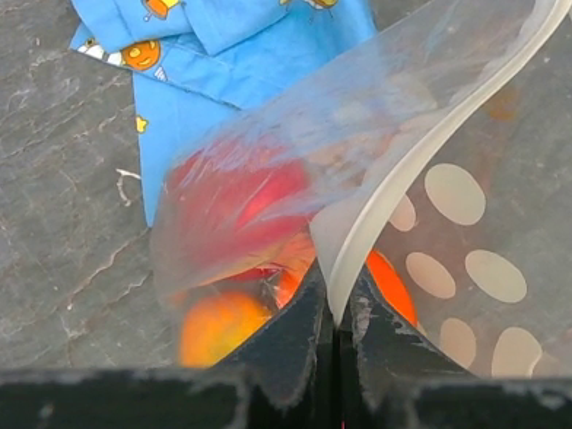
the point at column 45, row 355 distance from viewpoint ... 13.5 in
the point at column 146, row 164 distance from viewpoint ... 14.4 in
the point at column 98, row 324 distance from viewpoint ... 13.6 in
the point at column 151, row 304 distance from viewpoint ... 13.7 in
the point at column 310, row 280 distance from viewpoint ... 4.9 in
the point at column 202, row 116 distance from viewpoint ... 14.6 in
